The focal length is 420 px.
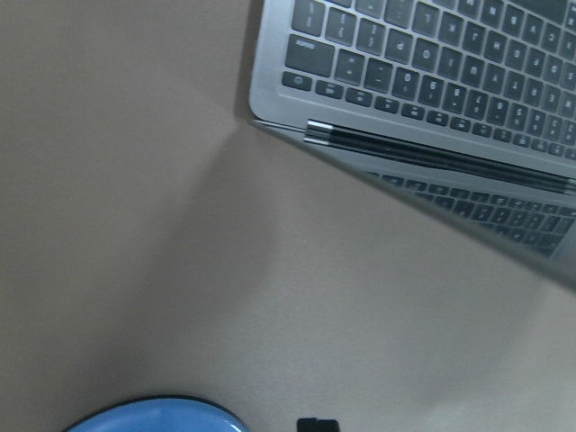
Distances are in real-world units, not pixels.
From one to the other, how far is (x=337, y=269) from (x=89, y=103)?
0.160 m

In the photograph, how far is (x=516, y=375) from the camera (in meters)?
0.342

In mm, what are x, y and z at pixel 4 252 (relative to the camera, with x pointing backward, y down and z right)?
(-184, 15, -126)

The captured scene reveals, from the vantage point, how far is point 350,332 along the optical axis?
267mm

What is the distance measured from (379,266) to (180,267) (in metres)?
0.124

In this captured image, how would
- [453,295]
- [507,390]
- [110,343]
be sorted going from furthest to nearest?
[507,390] > [453,295] > [110,343]

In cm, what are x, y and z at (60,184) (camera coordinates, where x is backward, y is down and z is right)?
(-18.8, -1.6, -10.3)

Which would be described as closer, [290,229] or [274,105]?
[274,105]

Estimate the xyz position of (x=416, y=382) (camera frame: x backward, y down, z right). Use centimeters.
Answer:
(-29.8, 11.7, 9.1)

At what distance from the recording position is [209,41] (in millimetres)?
202

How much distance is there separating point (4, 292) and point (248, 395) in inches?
5.49

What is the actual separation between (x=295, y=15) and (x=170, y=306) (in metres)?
0.161

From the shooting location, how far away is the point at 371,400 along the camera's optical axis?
0.285 metres

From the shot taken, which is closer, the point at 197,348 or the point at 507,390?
the point at 197,348

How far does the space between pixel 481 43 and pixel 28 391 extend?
0.314 metres

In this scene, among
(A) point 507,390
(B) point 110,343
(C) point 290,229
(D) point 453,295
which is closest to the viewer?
(B) point 110,343

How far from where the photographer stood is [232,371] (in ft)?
0.785

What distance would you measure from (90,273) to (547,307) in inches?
13.44

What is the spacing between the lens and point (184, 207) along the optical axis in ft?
0.694

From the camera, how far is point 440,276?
0.290m

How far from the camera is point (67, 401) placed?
0.207 meters

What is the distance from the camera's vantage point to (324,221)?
0.804 feet

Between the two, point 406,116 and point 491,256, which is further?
point 491,256
